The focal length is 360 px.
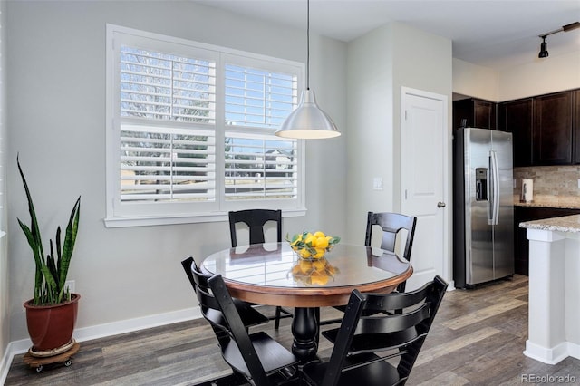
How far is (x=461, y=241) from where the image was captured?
4.02 m

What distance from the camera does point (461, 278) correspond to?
4004mm

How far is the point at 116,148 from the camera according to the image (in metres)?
2.82

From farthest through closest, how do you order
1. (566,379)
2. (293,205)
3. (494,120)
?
(494,120) > (293,205) > (566,379)

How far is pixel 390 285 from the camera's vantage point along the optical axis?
1.68 meters

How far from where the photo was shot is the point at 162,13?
9.85 feet

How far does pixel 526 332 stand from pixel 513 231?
196 centimetres

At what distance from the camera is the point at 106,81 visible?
2781mm

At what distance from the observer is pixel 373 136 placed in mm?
3732

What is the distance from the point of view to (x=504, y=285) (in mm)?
4195

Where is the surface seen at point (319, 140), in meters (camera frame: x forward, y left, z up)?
(3.85, -0.32, 0.56)

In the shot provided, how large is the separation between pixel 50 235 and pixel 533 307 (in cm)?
351

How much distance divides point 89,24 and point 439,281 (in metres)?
2.98

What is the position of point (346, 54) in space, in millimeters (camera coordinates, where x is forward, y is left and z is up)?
(4066, -646, 1577)

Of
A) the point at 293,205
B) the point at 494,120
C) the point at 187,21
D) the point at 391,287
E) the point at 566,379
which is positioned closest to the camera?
the point at 391,287

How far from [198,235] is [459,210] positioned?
2.90m

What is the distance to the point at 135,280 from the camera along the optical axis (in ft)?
9.61

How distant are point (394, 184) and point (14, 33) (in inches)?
130

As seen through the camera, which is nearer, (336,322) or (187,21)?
(336,322)

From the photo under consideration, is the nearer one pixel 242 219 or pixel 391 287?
pixel 391 287

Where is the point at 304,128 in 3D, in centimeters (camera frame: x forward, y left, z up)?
(219, -9, 40)

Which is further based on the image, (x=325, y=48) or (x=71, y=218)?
(x=325, y=48)

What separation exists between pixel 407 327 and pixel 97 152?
8.37ft
